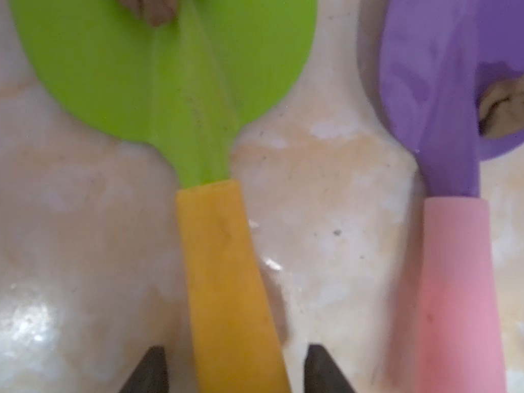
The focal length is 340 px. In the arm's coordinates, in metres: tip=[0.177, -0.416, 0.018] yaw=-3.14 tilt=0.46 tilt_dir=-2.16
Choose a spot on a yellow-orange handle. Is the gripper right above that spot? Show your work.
Yellow-orange handle: at (231, 291)
Going straight down, the gripper lands at: (233, 364)
Offset right in the image: about -0.004 m
Offset up in the image: about 0.027 m
Image right, in the arm's axes = (cos(yaw), sin(yaw)) = (cos(-3.14), sin(-3.14)) = (-1.000, -0.002)
Image up, in the arm's axes = (-sin(yaw), cos(yaw)) = (0.002, -1.000)
Move = offset right * image right + offset up * image up = -0.004 * (-1.000, -0.002) + 0.027 * (0.002, -1.000) = (0.004, -0.027) m
Goal = tip + move = (0.177, -0.416) + (0.004, -0.027) = (0.181, -0.443) m
Distance to move = sqrt(0.004^2 + (-0.027)^2) = 0.027 m
Lined up (within 0.02 m)? 0.027 >= 0.02, so no
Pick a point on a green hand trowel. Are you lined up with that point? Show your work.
Green hand trowel: at (152, 43)
Going straight down, the gripper lands at: (233, 364)
Offset right in the image: about -0.020 m
Offset up in the image: about 0.081 m
Image right, in the arm's axes = (cos(yaw), sin(yaw)) = (cos(-3.14), sin(-3.14)) = (-1.000, -0.002)
Image up, in the arm's axes = (-sin(yaw), cos(yaw)) = (0.002, -1.000)
Move = offset right * image right + offset up * image up = -0.020 * (-1.000, -0.002) + 0.081 * (0.002, -1.000) = (0.020, -0.081) m
Goal = tip + move = (0.177, -0.416) + (0.020, -0.081) = (0.197, -0.497) m
Distance to move = sqrt(0.020^2 + (-0.081)^2) = 0.083 m
Lined up (within 0.02 m)? 0.083 >= 0.02, so no
